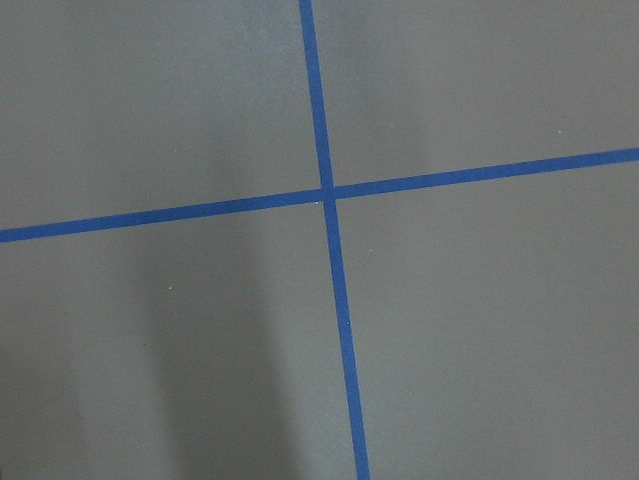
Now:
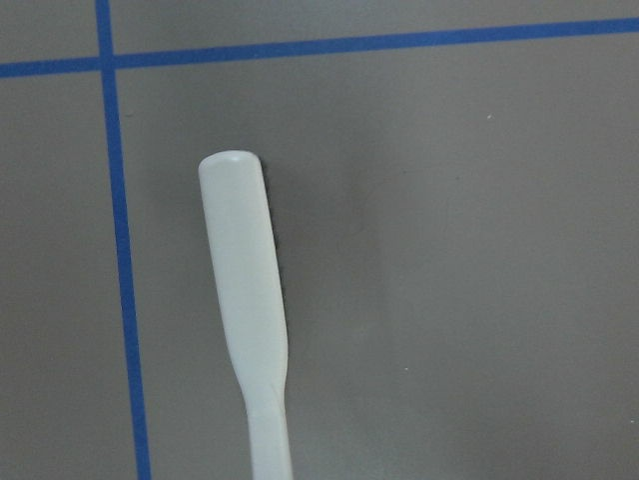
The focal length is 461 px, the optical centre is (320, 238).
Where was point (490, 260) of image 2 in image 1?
[179, 417]
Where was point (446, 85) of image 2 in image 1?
[127, 262]
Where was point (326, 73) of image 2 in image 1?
[20, 257]
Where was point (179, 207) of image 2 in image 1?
out of view
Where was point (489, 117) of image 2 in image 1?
[168, 288]
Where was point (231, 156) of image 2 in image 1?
out of view
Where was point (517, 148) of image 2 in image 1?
[196, 314]
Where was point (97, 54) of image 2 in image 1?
out of view
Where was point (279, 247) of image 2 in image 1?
out of view
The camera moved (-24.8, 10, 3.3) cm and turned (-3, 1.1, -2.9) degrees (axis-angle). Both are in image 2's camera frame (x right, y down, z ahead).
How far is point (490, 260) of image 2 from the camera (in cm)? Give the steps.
Match in image 1: (179, 417)
Lens distortion: small
Corrected for the turn = (179, 417) rotated by (3, -1.1, 2.9) degrees = (164, 383)
Disparity in x = 164 - 490 = -326 px
Pixels from centre = 164 - 320 = -156 px
Depth = (focal length × move right - pixels from centre × move ahead) / disparity = (461 × (-24.8) - (-156) × 3.3) / (-326) = (-11432.8 - (-514.8)) / (-326) = -10918 / (-326) = 33.5 cm
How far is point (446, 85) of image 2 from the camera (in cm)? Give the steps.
Match in image 1: (127, 262)
Lens distortion: small
Corrected for the turn = (127, 262) rotated by (3, -1.1, 2.9) degrees = (116, 228)
Disparity in x = 116 - 446 = -330 px
Pixels from centre = 116 - 320 = -204 px
Depth = (focal length × move right - pixels from centre × move ahead) / disparity = (461 × (-24.8) - (-204) × 3.3) / (-330) = (-11432.8 - (-673.2)) / (-330) = -10759.6 / (-330) = 32.6 cm
